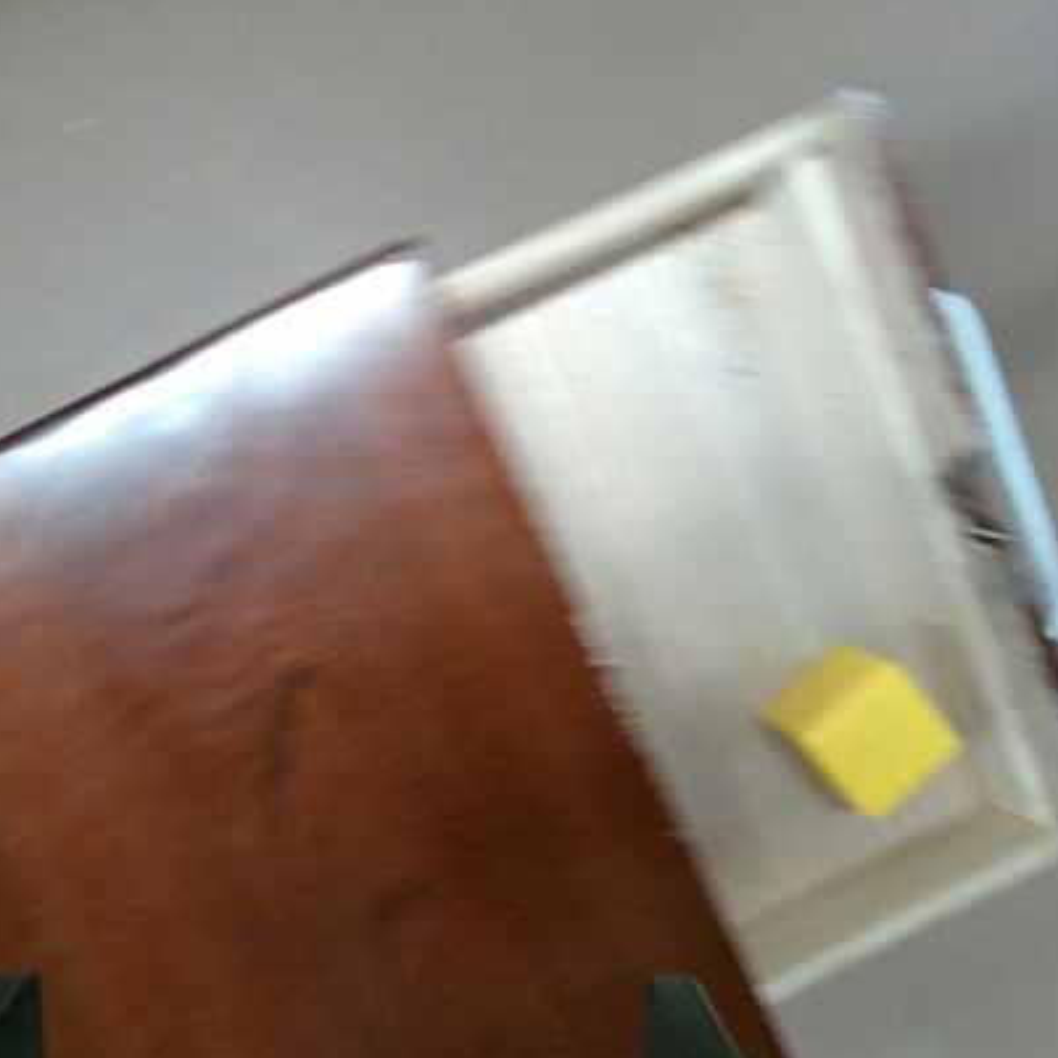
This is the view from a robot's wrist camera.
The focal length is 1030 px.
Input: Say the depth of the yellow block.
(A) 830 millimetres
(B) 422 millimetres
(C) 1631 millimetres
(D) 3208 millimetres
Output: (B)
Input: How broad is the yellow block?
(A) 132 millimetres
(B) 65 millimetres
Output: (B)
